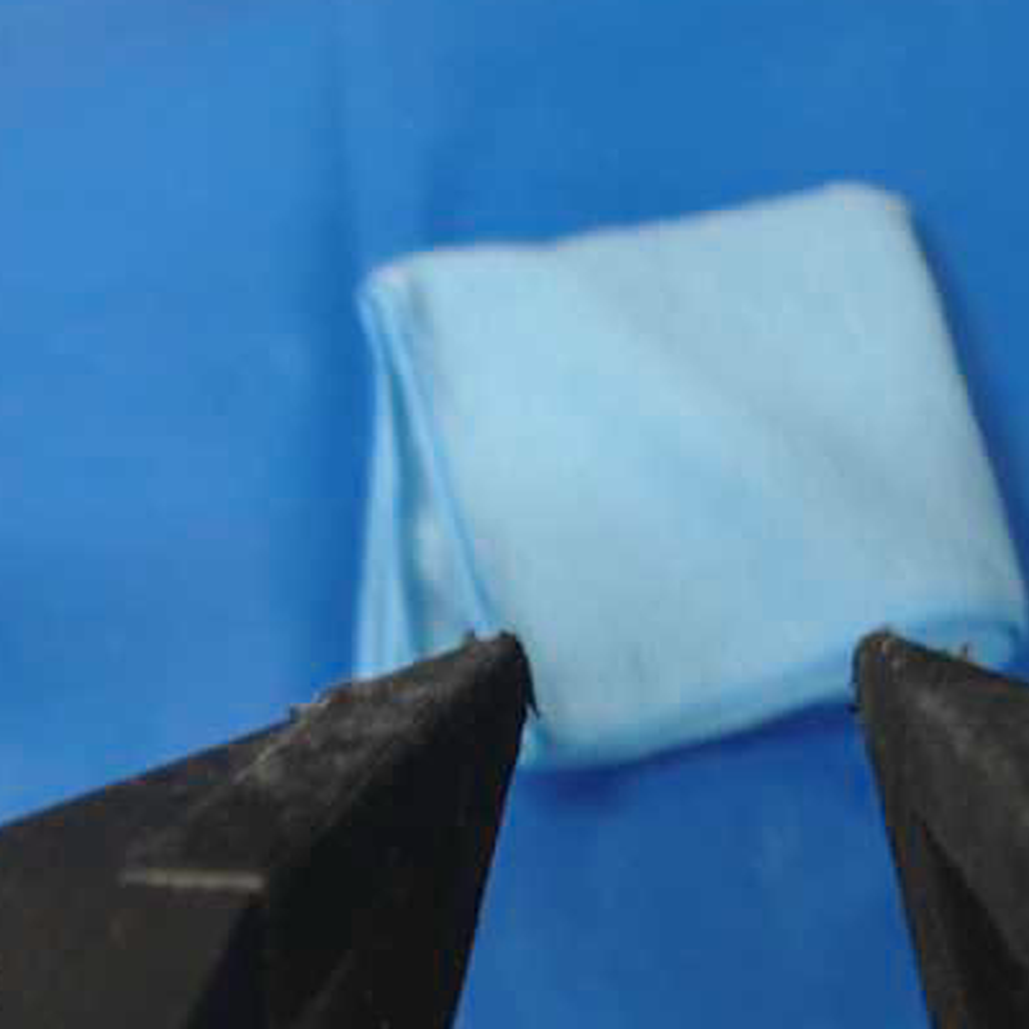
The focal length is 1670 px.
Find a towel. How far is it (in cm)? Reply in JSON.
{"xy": [683, 452], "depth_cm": 39.9}
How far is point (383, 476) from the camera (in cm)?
41.7
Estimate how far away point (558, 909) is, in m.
0.355
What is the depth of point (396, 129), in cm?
49.0
